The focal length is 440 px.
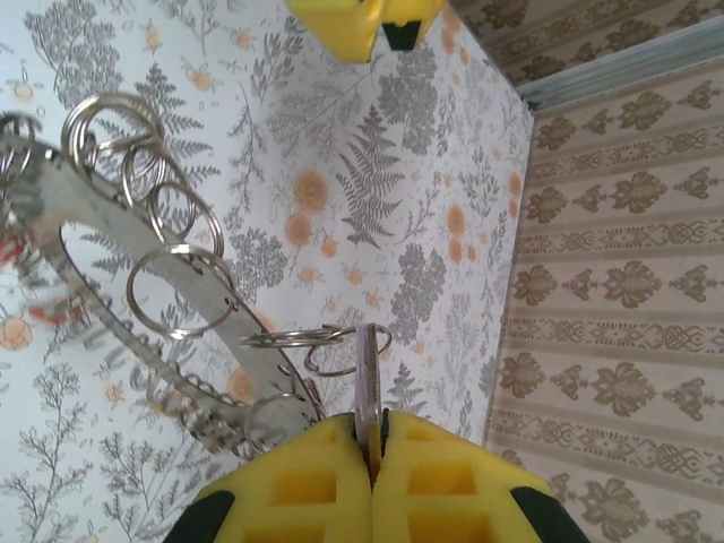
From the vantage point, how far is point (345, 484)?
6.5cm

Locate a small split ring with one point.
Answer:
(338, 345)

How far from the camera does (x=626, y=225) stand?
2.063 ft

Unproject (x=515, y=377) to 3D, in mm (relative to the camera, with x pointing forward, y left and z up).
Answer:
(657, -224, -158)

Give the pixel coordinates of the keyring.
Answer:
(96, 204)

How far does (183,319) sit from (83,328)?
0.067 metres

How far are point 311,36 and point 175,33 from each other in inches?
5.50

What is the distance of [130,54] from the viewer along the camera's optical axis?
315 mm

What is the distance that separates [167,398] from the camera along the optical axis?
324mm

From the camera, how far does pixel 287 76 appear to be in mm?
409

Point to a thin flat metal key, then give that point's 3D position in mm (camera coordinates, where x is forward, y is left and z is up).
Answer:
(365,379), at (81, 0, -20)

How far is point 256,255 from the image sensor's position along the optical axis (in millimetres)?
380

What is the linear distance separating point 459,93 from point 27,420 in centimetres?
58.4

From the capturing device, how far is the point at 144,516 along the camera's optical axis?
1.016 ft

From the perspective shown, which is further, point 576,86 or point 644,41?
point 576,86

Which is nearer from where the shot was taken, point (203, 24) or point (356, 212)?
point (203, 24)

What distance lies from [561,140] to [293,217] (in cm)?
56.5

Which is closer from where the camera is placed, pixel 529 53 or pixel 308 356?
pixel 308 356

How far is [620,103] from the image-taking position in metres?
0.707

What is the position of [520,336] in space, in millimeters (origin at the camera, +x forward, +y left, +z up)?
(676, -239, -100)
